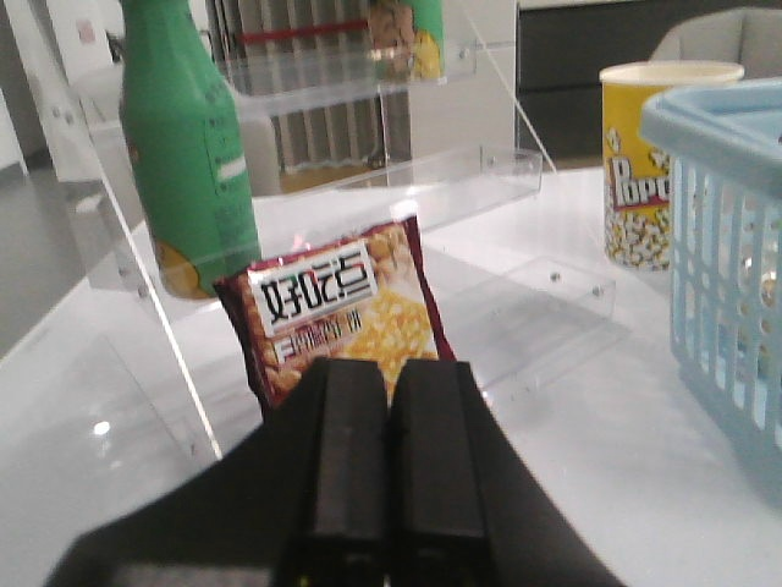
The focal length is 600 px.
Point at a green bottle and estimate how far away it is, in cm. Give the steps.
Position in the image: (183, 147)
Endpoints: (130, 157), (239, 132)
Size in the image = sqrt((239 - 130)^2 + (157 - 132)^2) = 112 px
Physical size ≈ 6.3 cm
Distance from the camera = focal length * physical size / size in the image = 600 * 6.3 / 112 = 33.8 cm
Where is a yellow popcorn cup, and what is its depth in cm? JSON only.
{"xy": [648, 160], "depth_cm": 54.4}
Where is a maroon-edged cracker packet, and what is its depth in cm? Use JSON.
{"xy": [342, 311], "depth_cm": 36.8}
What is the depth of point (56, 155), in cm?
47.6
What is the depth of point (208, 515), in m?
0.066
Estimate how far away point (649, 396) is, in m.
0.413
